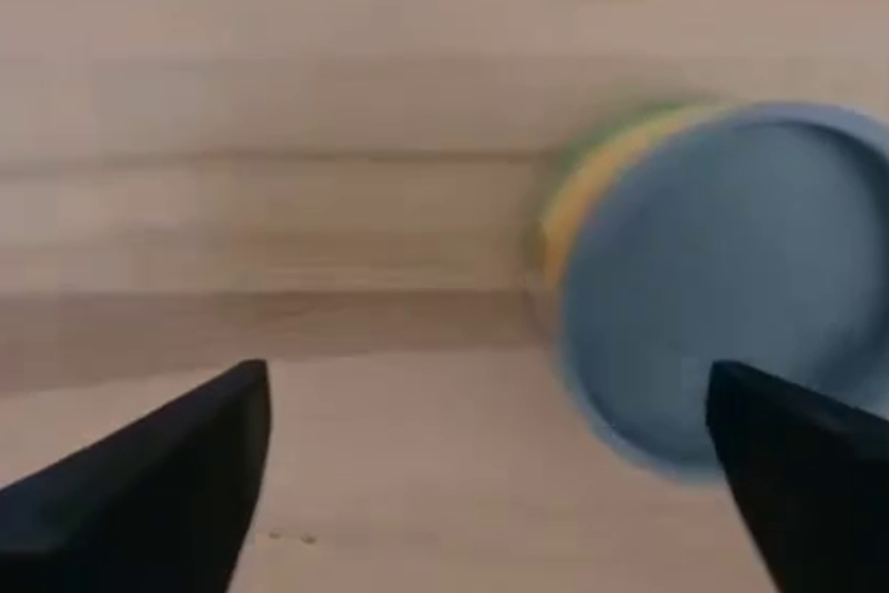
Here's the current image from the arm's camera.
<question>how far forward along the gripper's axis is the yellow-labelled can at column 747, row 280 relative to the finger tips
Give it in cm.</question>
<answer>3.2</answer>
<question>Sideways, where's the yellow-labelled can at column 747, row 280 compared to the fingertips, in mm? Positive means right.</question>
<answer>51</answer>
